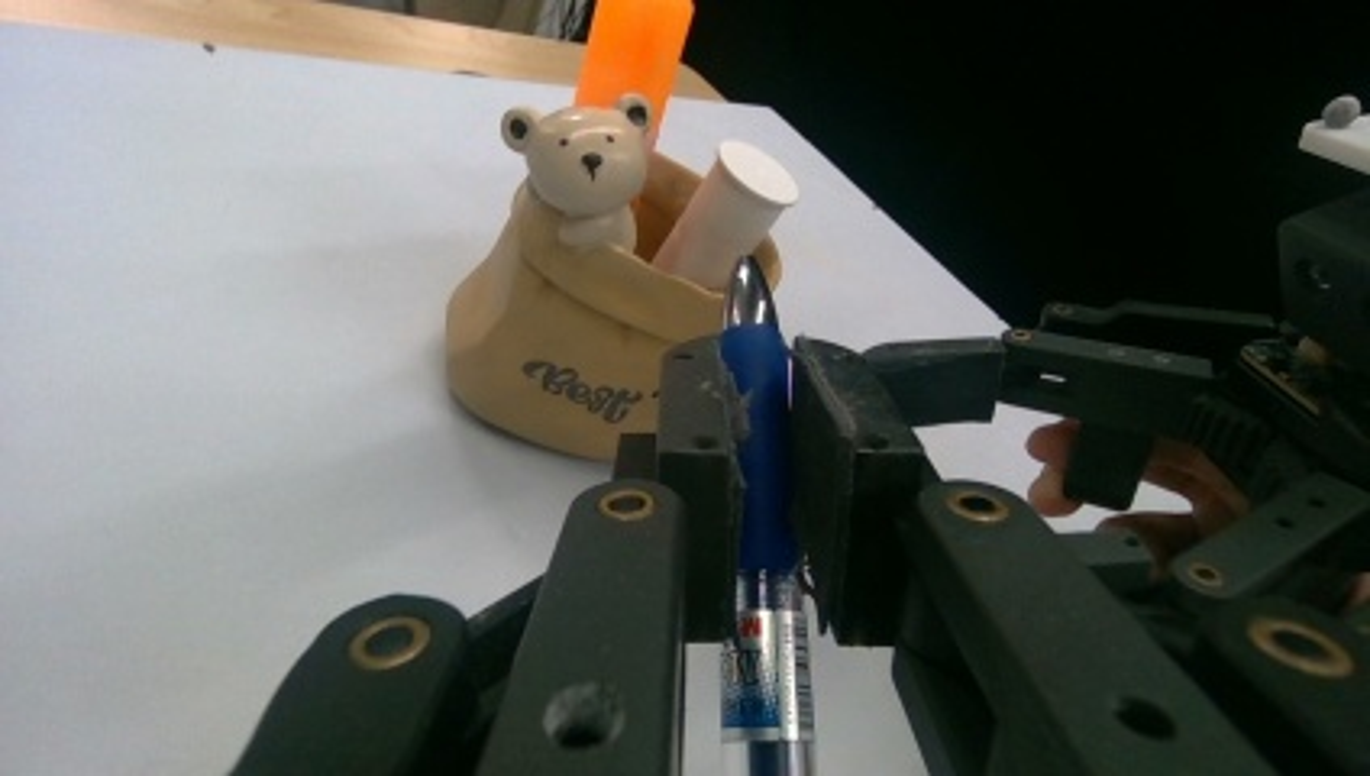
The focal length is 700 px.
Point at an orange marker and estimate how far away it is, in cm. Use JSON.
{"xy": [621, 53], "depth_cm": 18.4}
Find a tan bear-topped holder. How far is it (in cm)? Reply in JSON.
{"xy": [567, 315], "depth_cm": 18.7}
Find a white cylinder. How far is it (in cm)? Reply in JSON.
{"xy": [744, 195], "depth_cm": 19.0}
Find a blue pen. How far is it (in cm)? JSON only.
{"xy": [767, 696], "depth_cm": 7.8}
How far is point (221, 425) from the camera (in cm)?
18.1
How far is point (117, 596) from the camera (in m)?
0.145
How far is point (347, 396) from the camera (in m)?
0.204
